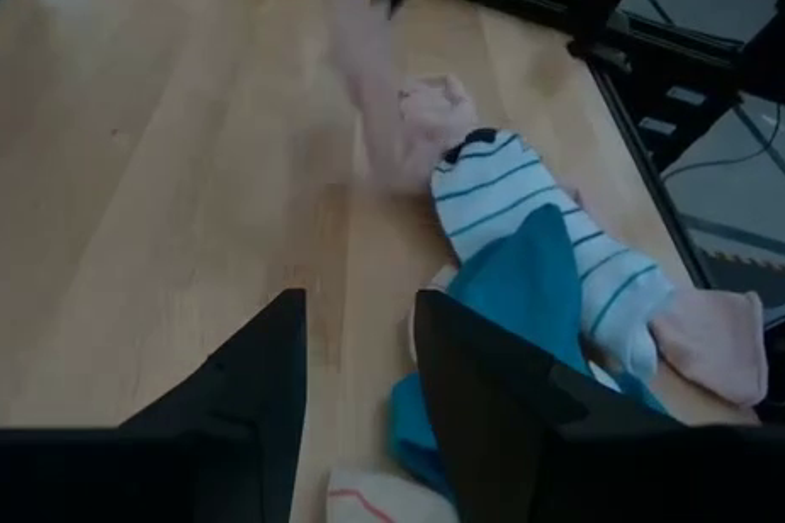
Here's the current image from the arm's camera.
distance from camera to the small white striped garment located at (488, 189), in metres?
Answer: Somewhere near 0.338 metres.
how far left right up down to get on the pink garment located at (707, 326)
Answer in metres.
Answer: 0.228 metres right and 0.117 metres down, roughly.
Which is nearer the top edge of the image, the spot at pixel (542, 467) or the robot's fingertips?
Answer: The robot's fingertips are closer to the top edge than the spot at pixel (542, 467).
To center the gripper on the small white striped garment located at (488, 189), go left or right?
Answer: Right!
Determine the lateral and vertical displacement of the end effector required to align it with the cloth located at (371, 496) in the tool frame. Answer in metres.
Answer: Slide 0.013 metres right and 0.123 metres down.
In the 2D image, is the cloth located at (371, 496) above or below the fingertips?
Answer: In the 2D image, the cloth located at (371, 496) is below the fingertips.
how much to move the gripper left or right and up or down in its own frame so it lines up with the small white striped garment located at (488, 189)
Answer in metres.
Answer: The gripper should go 0.097 metres right and 0.041 metres down.
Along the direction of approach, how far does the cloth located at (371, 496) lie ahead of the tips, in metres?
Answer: Approx. 0.072 metres.
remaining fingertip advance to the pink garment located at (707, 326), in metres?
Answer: The pink garment located at (707, 326): 0.193 metres.
